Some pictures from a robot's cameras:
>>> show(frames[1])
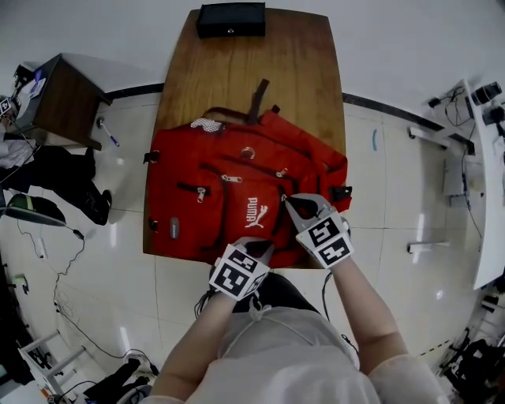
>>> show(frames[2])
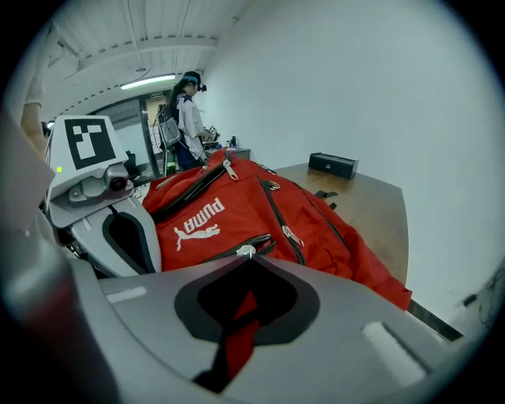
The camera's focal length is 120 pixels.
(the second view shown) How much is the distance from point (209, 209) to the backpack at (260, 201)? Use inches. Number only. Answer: 2.8
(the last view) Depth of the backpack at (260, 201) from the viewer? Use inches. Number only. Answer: 6.5
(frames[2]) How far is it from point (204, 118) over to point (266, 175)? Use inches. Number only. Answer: 126.9
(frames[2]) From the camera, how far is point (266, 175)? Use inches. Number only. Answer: 9.1
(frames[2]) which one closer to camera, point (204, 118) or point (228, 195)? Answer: point (228, 195)
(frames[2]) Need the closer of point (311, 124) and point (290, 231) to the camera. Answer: point (290, 231)
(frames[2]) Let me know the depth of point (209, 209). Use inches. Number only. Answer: 6.5
